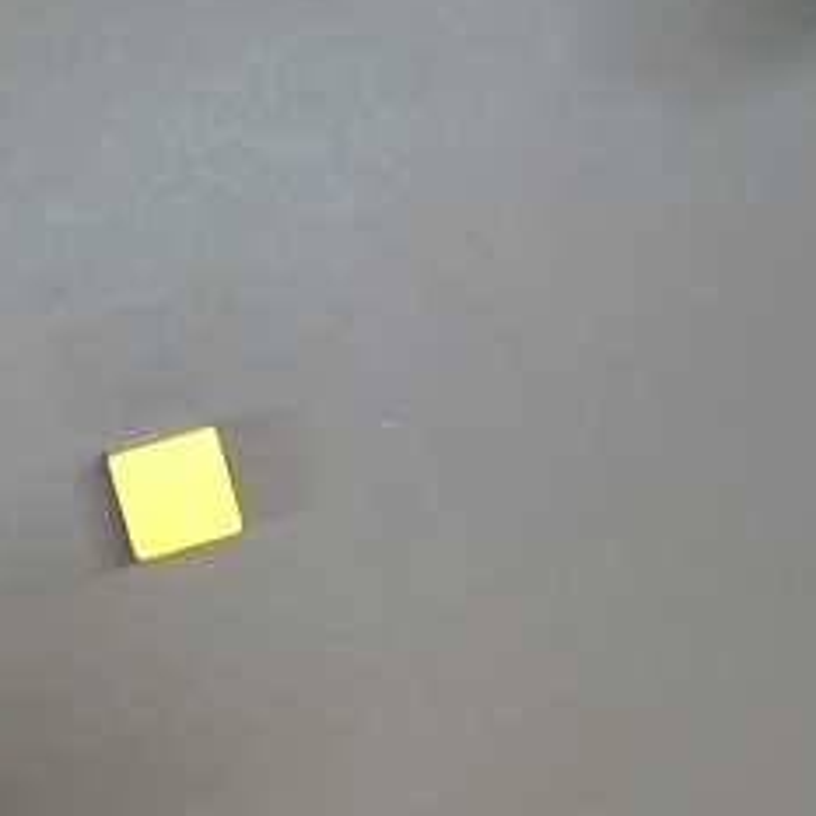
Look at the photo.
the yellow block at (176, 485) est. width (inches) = 2.0
